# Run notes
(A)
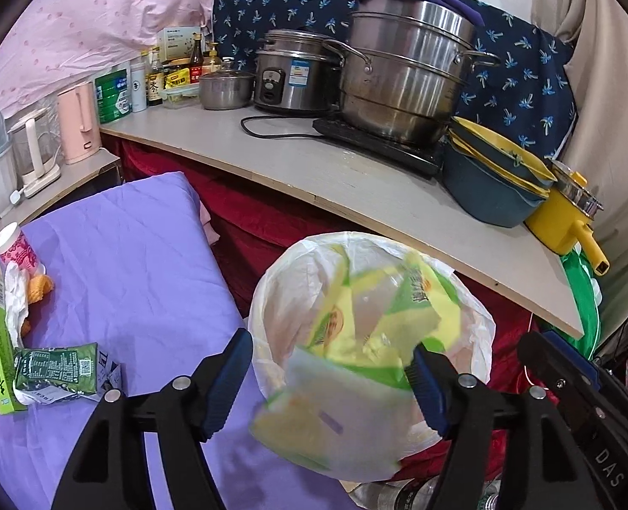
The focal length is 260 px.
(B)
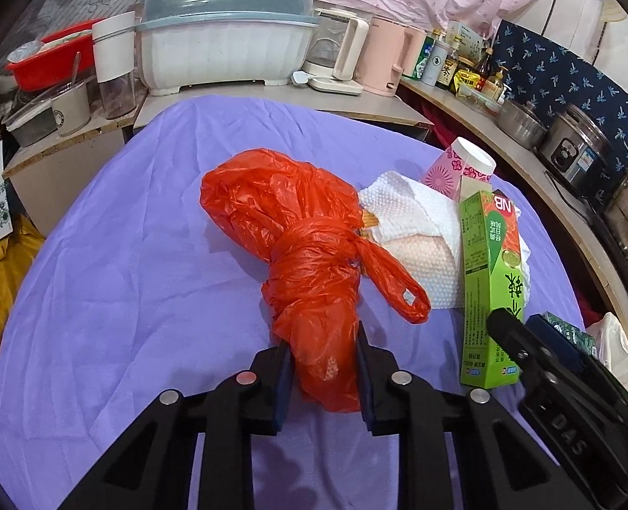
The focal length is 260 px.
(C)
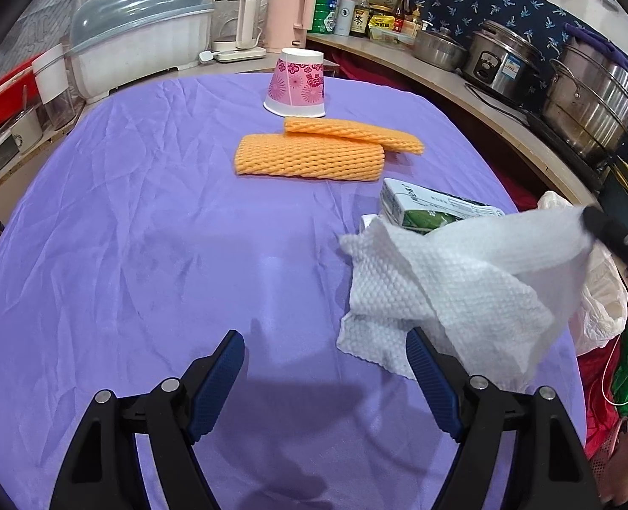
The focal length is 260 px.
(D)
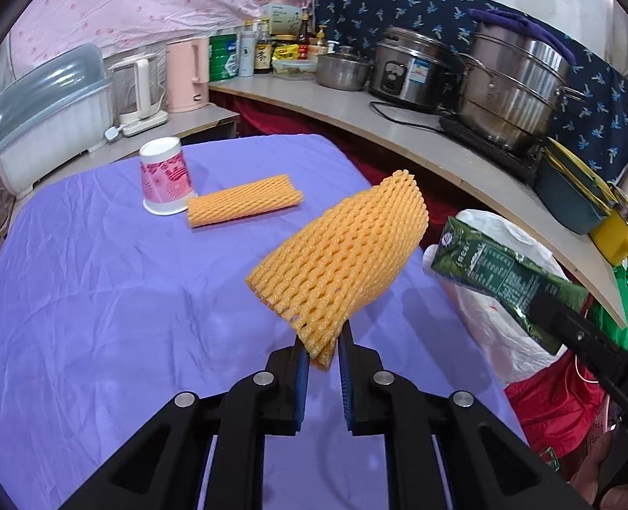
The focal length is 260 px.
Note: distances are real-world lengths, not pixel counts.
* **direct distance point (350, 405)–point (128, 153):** 65 centimeters
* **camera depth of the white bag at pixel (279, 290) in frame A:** 27 centimeters
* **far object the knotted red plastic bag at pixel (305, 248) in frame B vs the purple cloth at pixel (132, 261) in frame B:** the purple cloth
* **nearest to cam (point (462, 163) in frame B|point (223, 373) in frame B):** point (223, 373) in frame B
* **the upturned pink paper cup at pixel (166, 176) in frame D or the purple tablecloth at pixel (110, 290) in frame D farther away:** the upturned pink paper cup
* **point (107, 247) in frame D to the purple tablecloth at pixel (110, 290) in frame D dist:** 7 centimeters
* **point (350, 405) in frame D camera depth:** 7 centimeters
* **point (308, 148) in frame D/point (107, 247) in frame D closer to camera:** point (107, 247) in frame D
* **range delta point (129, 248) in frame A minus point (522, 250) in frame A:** -8 centimeters
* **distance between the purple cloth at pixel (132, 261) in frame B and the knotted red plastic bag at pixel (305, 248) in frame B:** 13 centimeters
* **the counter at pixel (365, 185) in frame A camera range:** 40 centimeters
